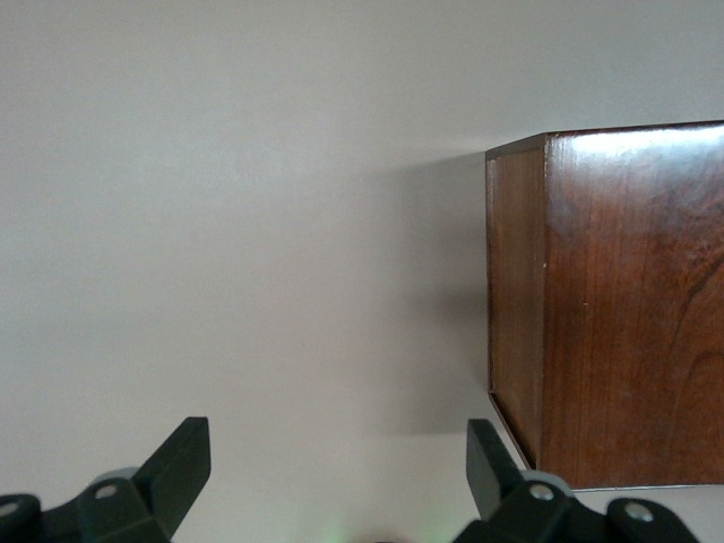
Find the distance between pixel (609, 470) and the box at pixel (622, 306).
It comes to 0.17 m.

